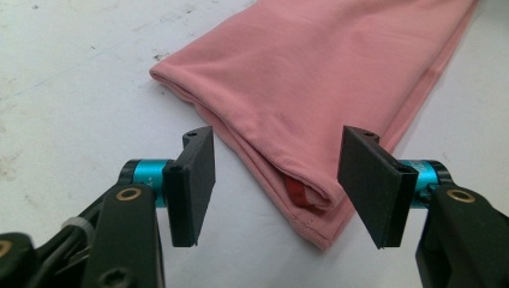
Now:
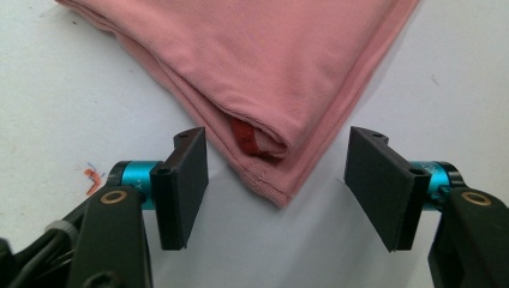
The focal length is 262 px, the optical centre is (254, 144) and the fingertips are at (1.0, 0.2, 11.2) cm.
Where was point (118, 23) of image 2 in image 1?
[200, 98]
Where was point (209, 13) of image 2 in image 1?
[269, 96]
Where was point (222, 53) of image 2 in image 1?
[279, 126]
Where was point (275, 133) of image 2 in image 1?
[323, 191]
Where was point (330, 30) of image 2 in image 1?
[361, 114]
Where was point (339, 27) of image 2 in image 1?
[367, 112]
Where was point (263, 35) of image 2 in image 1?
[309, 114]
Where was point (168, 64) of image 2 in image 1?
[238, 131]
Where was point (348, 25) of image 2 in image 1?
[375, 110]
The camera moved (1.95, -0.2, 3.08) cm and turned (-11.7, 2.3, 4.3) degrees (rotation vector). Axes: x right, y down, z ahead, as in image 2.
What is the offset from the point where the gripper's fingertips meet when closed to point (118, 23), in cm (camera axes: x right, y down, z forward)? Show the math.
Match in image 1: (200, 98)
Lens distortion: small
With the camera's turn undone = (200, 98) rotated by (11.7, -2.3, -4.3) degrees = (180, 44)
Shift in x = 180 - 118 = 62 px
Pixels from centre = 180 - 254 = -74 px
Depth = (focal length * move right - pixels from centre * move ahead) / shift = (262 * 1.95 - (-74) * 3.08) / 62 = (510.9 - (-227.92)) / 62 = 738.82 / 62 = 11.9 cm
Right of the camera ≈ -6.3 cm
Down from the camera ≈ -5.6 cm
Offset = (right, down, depth) - fingertips = (-6.3, -5.6, 11.9) - (1.0, 0.2, 11.2) = (-7.3, -5.8, 0.7) cm
Between the fingers? no
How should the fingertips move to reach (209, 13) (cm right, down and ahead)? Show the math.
Match in image 1: (269, 96)
Lens distortion: small
With the camera's turn undone = (269, 96) rotated by (11.7, -2.3, -4.3) degrees = (253, 37)
Shift in x = 253 - 209 = 44 px
Pixels from centre = 253 - 254 = -1 px
Depth = (focal length * move right - pixels from centre * move ahead) / shift = (262 * 1.95 - (-1) * 3.08) / 44 = (510.9 - (-3.08)) / 44 = 513.98 / 44 = 11.7 cm
Right of the camera = (x - centre x) * depth / focal length = (209 - 254) * 11.7 / 262 = -2.0 cm
Down from the camera = (y - centre y) * depth / focal length = (13 - 144) * 11.7 / 262 = -5.8 cm
Offset = (right, down, depth) - fingertips = (-2.0, -5.8, 11.7) - (1.0, 0.2, 11.2) = (-3.0, -6.0, 0.5) cm
Between the fingers? no
